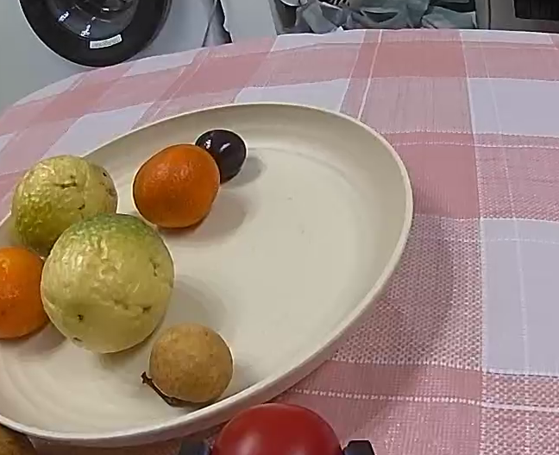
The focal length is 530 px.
checking depth order, the point at column 547, row 206 or the plated dark fruit @ column 222, row 152 nearer the camera?
point at column 547, row 206
What depth would a depth sensor at the camera report for the point at column 498, row 86? I need it in m. Leave out the unit.
0.296
Tell me how far it is between the plated dark fruit @ column 222, row 152 and the point at column 547, row 206. I need it in m. Leave out the unit.
0.148
which one closer to camera, the point at column 270, row 198 or the point at column 398, row 102?
point at column 270, row 198
